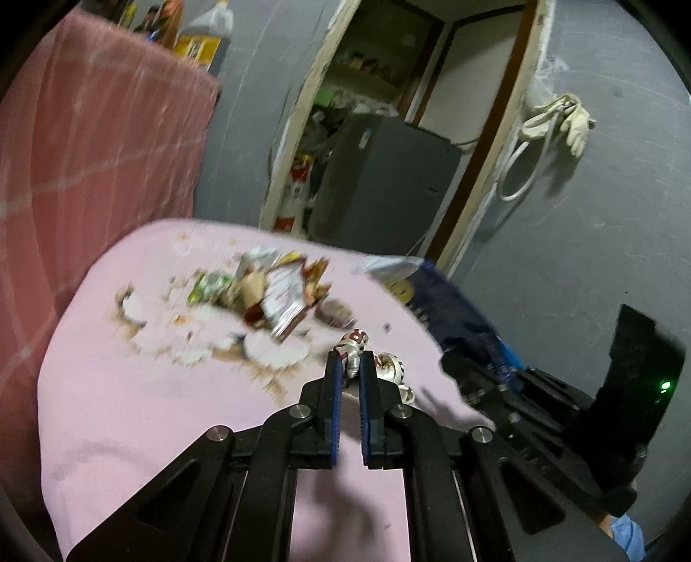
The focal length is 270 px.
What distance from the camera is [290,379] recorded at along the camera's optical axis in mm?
189

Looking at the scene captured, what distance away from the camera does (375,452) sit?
64 mm

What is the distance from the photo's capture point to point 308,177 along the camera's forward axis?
1.55 m

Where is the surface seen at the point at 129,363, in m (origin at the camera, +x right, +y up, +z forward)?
(-0.161, -0.053, 0.141)

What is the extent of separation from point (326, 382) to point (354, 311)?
21.0 cm

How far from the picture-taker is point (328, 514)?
11.6 centimetres

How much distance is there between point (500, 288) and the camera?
0.89m

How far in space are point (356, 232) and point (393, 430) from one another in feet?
3.99

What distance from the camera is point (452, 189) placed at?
120.9cm

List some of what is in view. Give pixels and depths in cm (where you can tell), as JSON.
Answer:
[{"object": "grey cabinet", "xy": [389, 182], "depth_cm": 112.6}, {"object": "crumpled white-and-red wrapper", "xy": [355, 346]}]

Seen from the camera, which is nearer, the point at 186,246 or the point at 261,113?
the point at 186,246

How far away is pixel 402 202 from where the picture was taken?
1.21 m

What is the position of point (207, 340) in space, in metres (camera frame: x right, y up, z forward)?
(-0.112, -0.040, 0.190)

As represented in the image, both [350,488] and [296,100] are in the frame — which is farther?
[296,100]

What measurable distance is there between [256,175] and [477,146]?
0.84 meters

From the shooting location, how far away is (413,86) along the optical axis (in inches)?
59.07

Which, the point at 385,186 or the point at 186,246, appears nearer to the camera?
the point at 186,246

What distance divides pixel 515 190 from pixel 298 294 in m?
0.97
